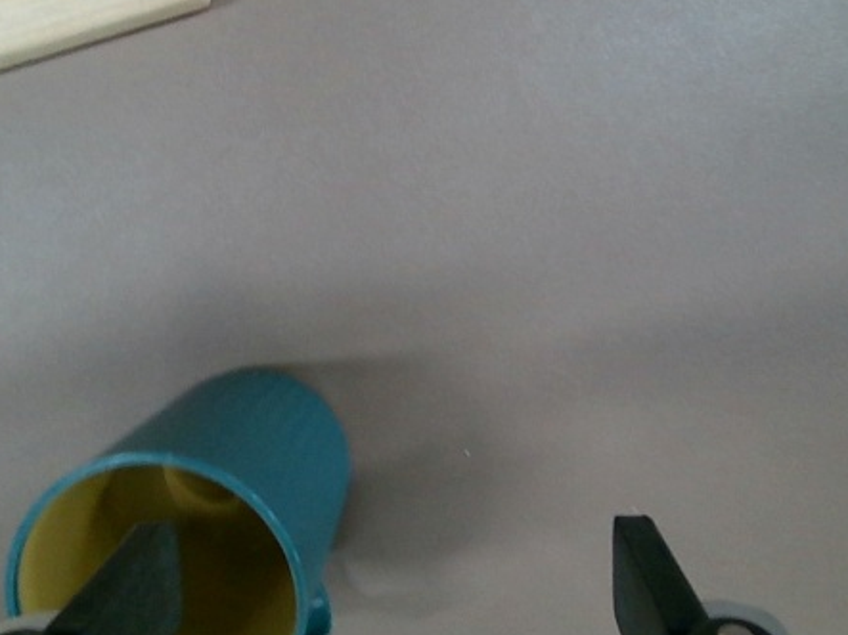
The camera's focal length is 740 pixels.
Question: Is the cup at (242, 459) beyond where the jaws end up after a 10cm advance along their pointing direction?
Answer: No

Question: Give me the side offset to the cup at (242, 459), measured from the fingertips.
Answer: The left-right offset of the cup at (242, 459) with respect to the end effector is 4.5cm left.

